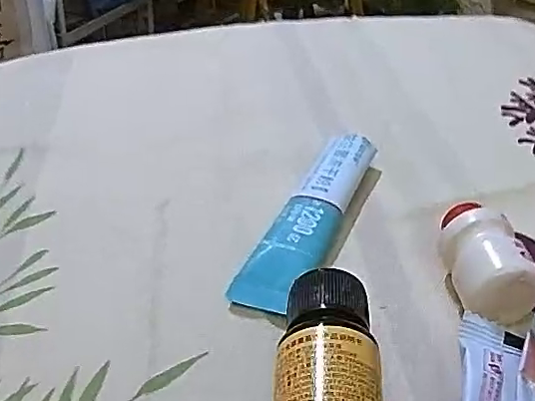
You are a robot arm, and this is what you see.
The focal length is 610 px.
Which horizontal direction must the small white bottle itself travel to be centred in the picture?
left

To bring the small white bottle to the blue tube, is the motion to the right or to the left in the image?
left

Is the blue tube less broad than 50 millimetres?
yes

